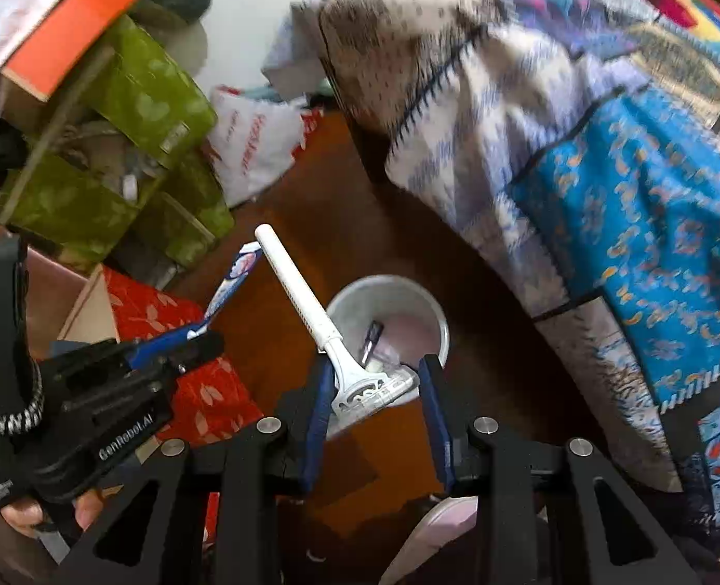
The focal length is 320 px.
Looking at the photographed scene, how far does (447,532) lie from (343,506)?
0.792 feet

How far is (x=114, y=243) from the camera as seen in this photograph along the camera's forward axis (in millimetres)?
505

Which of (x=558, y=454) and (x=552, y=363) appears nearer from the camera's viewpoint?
(x=558, y=454)

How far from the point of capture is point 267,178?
796 millimetres

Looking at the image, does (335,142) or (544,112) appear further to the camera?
(335,142)

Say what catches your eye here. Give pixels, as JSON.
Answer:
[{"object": "draped patchwork quilt", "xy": [657, 213]}]

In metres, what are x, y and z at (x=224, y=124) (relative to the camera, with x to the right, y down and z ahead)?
(-0.338, -0.411, 0.664)

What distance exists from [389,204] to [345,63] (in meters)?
0.41

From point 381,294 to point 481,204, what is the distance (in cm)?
26.5

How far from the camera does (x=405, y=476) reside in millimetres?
543

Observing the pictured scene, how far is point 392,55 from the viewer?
0.24m

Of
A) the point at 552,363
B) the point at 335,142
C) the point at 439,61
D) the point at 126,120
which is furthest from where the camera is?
the point at 335,142

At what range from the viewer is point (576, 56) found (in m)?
0.16

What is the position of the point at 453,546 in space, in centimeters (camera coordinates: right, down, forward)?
(13.1, 36.9, 34.1)

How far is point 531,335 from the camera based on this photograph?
1.810 ft

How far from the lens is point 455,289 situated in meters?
0.62

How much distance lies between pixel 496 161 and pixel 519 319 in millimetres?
418

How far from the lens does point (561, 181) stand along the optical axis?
0.651 ft
